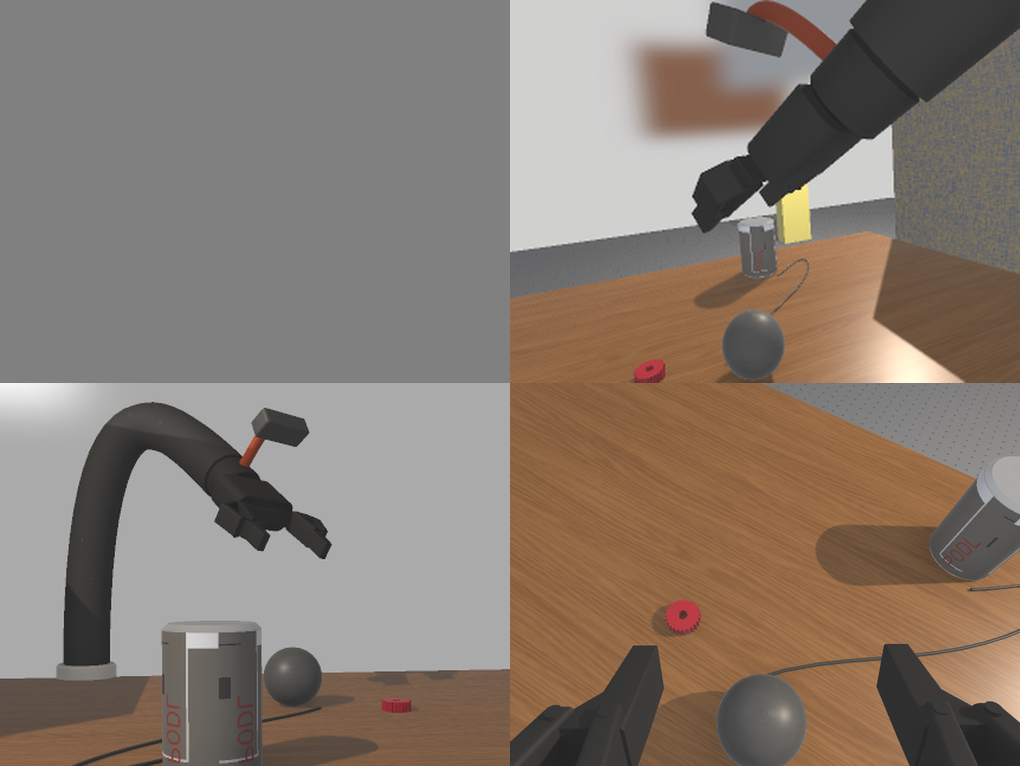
- range to the ball at <761, 722>: 235 mm
- the can at <982, 523> camera distance: 326 mm
- the gear at <680, 611> camera range: 330 mm
